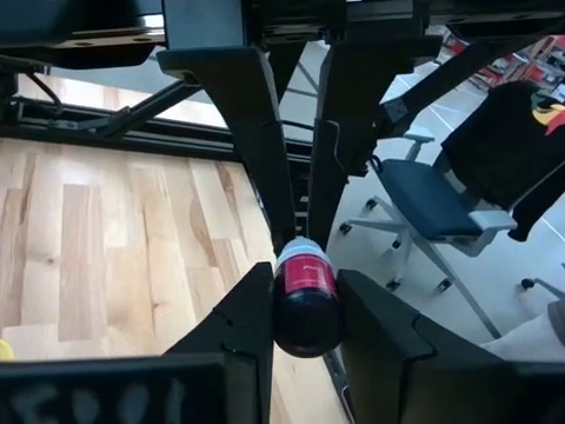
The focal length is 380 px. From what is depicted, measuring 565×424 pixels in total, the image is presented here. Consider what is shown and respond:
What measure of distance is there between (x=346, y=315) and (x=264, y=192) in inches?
1.99

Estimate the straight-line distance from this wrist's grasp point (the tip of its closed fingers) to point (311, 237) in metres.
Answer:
0.025

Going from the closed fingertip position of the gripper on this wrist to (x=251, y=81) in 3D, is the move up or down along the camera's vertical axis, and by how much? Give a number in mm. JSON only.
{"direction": "up", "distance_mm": 57}

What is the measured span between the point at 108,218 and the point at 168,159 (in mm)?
160

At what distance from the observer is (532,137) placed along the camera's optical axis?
1675 millimetres

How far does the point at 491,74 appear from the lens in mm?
5567

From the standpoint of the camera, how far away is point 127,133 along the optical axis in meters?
0.569

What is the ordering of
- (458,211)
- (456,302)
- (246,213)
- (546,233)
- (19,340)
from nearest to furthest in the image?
1. (19,340)
2. (246,213)
3. (458,211)
4. (456,302)
5. (546,233)

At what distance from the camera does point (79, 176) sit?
0.497 meters

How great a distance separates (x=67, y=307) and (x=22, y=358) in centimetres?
5.9

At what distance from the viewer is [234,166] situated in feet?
2.131

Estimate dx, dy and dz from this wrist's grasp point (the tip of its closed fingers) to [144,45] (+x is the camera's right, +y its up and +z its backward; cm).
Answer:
(-6.0, 8.3, -3.3)

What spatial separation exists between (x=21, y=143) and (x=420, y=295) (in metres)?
1.883

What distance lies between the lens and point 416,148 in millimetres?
2047

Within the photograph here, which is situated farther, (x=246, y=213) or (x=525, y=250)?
(x=525, y=250)

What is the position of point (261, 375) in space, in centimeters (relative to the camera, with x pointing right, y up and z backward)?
(-0.4, -3.2, -7.4)

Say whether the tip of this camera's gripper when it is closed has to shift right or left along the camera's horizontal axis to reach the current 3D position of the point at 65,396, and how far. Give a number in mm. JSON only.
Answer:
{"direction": "left", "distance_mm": 28}

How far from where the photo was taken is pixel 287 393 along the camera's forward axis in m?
0.400

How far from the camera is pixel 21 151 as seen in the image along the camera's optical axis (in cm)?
48.5

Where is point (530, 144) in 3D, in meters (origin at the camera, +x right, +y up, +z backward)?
(1.080, 0.295, -1.677)

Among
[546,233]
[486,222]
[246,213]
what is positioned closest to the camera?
[246,213]

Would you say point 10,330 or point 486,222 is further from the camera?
point 486,222

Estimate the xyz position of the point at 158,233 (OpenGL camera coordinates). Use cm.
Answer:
(-15.8, -2.8, -48.1)

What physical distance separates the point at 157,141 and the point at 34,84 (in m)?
0.207

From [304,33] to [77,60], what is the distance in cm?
8.7

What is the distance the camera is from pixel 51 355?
13.17 inches

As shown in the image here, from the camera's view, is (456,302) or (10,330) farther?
(456,302)
